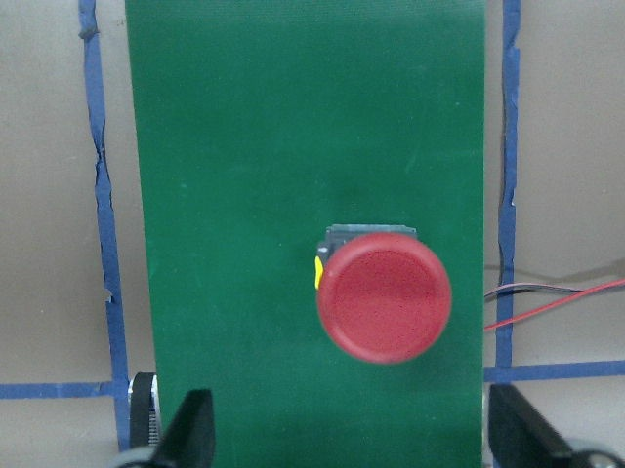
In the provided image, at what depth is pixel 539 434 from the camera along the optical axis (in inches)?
4.47

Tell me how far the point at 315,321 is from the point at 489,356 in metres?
0.137

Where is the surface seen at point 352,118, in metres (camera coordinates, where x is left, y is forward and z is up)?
(-0.016, 0.192, 0.049)

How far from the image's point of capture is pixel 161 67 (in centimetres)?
18.7

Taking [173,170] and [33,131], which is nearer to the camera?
[173,170]

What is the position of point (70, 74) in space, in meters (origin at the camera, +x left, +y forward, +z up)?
(0.139, 0.259, 0.091)

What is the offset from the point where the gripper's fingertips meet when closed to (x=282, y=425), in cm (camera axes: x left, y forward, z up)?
(2.6, 4.8, -3.0)

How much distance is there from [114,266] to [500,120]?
243 millimetres

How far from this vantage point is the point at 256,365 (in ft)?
0.672

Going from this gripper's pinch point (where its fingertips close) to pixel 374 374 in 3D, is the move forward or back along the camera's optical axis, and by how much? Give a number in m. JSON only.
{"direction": "forward", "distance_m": 0.046}

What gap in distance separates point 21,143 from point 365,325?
0.237m

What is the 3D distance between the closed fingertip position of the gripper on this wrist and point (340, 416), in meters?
0.055

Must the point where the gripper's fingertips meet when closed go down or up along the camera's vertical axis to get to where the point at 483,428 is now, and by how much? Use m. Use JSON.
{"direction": "down", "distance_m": 0.032}

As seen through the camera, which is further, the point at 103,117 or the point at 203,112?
the point at 103,117

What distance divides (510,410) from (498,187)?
0.549 ft

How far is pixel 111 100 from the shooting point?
0.856 feet

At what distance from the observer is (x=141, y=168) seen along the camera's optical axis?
19.2 cm

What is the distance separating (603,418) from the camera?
0.285m

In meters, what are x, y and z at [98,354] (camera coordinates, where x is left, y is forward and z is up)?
(0.133, 0.280, -0.074)

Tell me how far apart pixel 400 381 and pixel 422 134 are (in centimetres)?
11.1

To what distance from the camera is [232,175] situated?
19.4 centimetres

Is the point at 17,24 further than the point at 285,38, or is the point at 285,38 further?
the point at 17,24

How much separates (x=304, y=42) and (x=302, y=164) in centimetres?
5.0

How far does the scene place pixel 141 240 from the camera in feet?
0.890

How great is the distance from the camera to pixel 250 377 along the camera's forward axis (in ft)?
0.674
